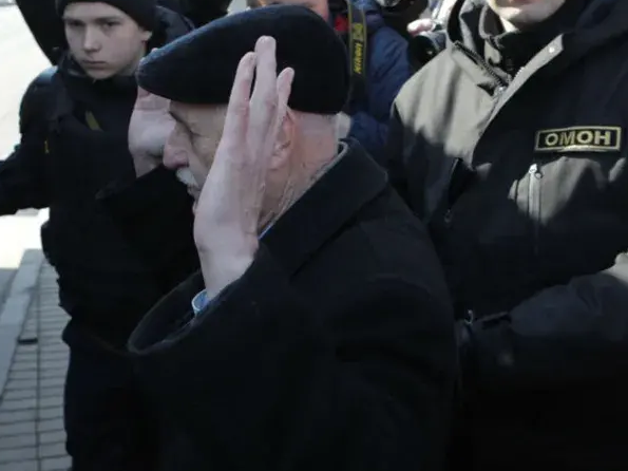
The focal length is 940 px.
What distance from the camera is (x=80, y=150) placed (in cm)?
264

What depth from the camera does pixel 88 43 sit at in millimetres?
2640

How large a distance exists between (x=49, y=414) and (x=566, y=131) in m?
3.17

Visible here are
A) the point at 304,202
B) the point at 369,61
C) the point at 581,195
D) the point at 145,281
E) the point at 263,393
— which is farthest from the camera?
the point at 369,61

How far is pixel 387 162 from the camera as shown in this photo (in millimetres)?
2121

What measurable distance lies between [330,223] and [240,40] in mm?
288

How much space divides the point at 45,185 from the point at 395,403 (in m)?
2.01

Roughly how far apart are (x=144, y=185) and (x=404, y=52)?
141 centimetres

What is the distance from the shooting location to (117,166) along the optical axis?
8.61 feet

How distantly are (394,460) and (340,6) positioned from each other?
247 cm

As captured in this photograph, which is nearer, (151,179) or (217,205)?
(217,205)

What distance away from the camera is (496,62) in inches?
75.6

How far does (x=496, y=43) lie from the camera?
1885 millimetres

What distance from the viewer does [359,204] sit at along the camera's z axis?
1.35m

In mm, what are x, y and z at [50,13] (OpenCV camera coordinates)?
(-909, -766, 3184)

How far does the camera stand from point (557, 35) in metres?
1.81

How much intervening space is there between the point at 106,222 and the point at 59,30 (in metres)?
0.95

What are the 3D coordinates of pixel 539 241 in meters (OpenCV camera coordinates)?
(0.41, 0.01, 1.74)

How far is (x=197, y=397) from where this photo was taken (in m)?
1.13

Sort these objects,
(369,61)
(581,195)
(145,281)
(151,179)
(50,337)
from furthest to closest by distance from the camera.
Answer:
(50,337)
(369,61)
(145,281)
(151,179)
(581,195)

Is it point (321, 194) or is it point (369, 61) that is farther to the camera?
point (369, 61)

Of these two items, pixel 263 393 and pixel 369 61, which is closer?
pixel 263 393

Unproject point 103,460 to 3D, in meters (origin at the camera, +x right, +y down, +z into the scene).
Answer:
(-0.60, 0.65, 2.67)
